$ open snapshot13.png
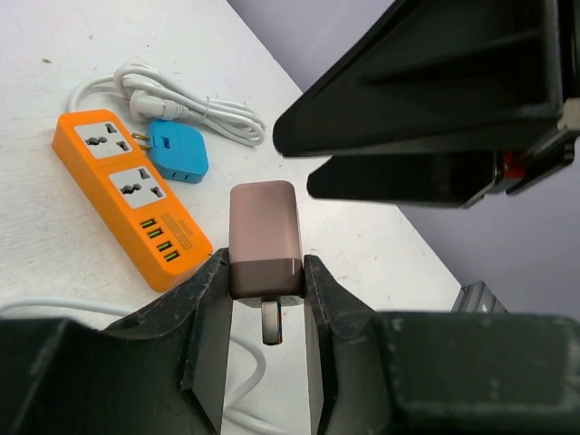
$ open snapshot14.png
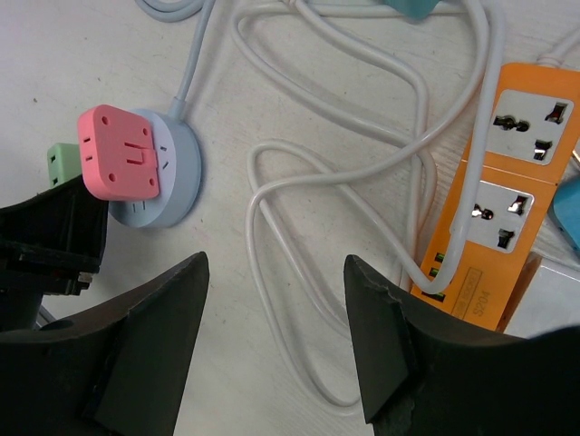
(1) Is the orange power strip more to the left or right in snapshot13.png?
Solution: left
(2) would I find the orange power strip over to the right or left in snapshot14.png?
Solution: right
